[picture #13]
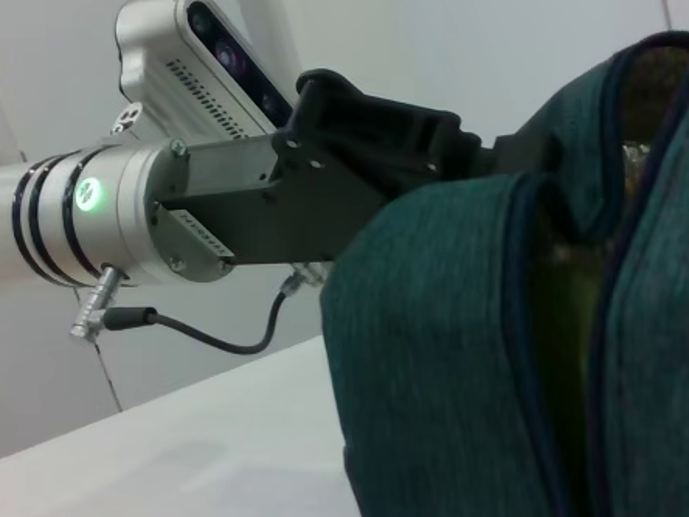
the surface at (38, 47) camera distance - 128 cm
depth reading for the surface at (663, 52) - 25 cm
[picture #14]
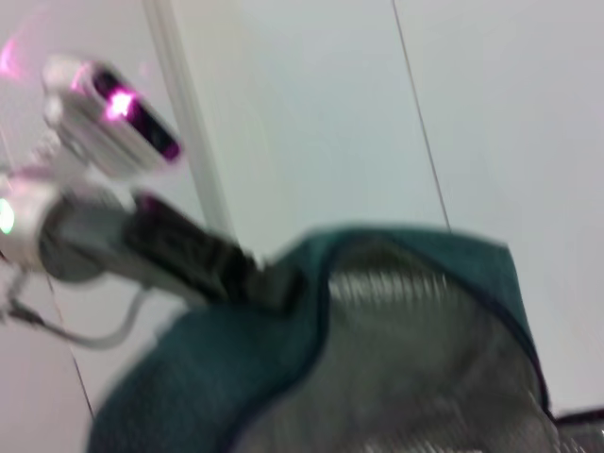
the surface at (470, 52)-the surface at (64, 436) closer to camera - the surface at (470, 52)
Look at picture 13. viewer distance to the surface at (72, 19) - 128 cm
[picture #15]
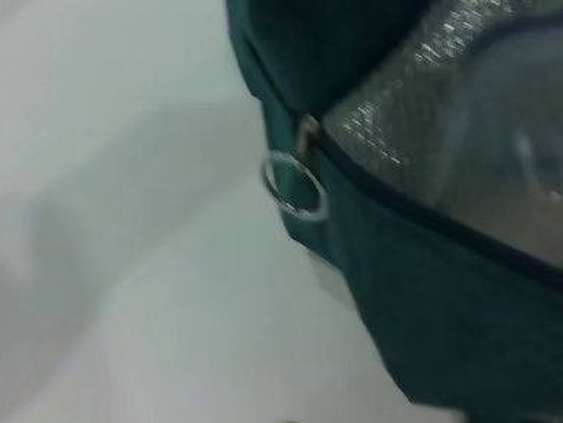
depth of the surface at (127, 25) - 51 cm
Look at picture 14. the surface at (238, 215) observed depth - 115 cm
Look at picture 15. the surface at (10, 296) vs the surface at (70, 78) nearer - the surface at (10, 296)
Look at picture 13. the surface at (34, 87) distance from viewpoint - 128 cm
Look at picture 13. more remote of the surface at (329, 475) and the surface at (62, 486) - the surface at (62, 486)
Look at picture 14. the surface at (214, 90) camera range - 105 cm
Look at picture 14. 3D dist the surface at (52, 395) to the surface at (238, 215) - 54 cm
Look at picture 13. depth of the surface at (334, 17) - 110 cm
